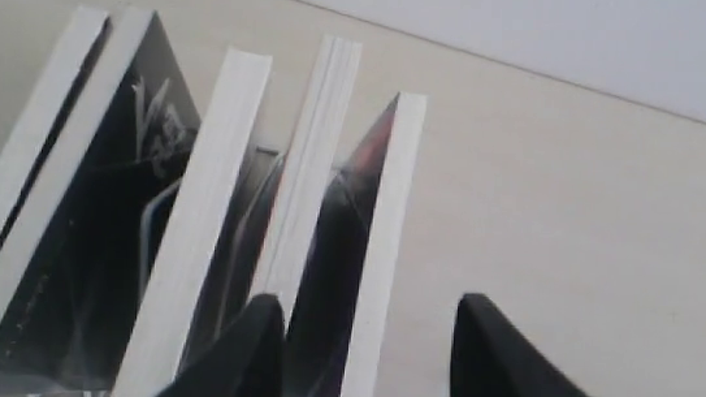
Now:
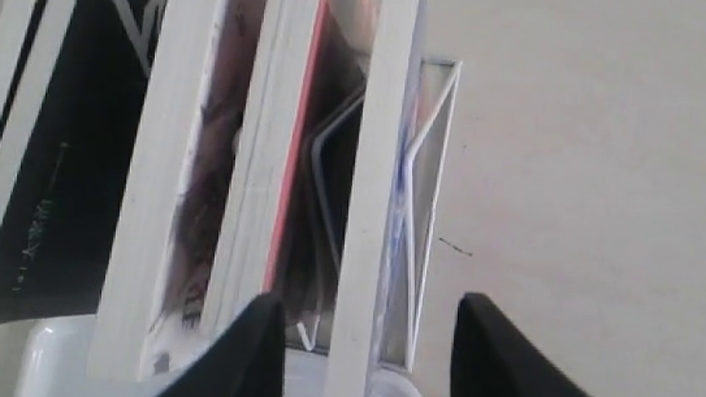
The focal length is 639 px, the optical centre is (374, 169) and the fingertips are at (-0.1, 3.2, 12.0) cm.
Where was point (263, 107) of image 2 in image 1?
[289, 208]
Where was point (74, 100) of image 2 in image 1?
[92, 176]
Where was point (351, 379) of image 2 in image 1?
out of view
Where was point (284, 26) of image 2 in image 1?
[311, 144]
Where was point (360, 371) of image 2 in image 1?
out of view
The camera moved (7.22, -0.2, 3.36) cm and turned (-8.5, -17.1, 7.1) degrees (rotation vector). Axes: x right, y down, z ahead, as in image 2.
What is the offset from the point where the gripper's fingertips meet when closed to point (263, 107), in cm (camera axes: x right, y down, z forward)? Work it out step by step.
Match in image 1: (289, 208)
Lens distortion: small
Without the rotation = (289, 208) rotated by (8.5, 17.1, -7.1) degrees = (481, 111)
Shift in x = 481 - 263 = 218 px
Pixels from centre = 481 - 374 = 107 px
Depth = (focal length × move right - pixels from centre × move ahead) / shift = (639 × 7.22 - 107 × 3.36) / 218 = (4613.58 - 359.52) / 218 = 4254.06 / 218 = 19.5 cm
Right of the camera = (x - centre x) × depth / focal length = (263 - 374) × 19.5 / 639 = -3.4 cm
Down from the camera = (y - centre y) × depth / focal length = (107 - 169) × 19.5 / 639 = -1.9 cm
Offset = (right, down, depth) - fingertips = (-3.4, -1.9, 19.5) - (-0.1, 3.2, 12.0) = (-3.3, -5.1, 7.5) cm
Between the fingers? no
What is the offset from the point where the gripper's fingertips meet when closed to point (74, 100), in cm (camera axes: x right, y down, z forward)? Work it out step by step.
Match in image 1: (92, 176)
Lens distortion: small
Without the rotation = (92, 176) rotated by (8.5, 17.1, -7.1) degrees = (295, 105)
Shift in x = 295 - 74 = 221 px
Pixels from centre = 295 - 374 = -79 px
Depth = (focal length × move right - pixels from centre × move ahead) / shift = (639 × 7.22 - (-79) × 3.36) / 221 = (4613.58 - (-265.44)) / 221 = 4879.02 / 221 = 22.1 cm
Right of the camera = (x - centre x) × depth / focal length = (74 - 374) × 22.1 / 639 = -10.4 cm
Down from the camera = (y - centre y) × depth / focal length = (100 - 169) × 22.1 / 639 = -2.4 cm
Offset = (right, down, depth) - fingertips = (-10.4, -2.4, 22.1) - (-0.1, 3.2, 12.0) = (-10.3, -5.6, 10.1) cm
Between the fingers? no
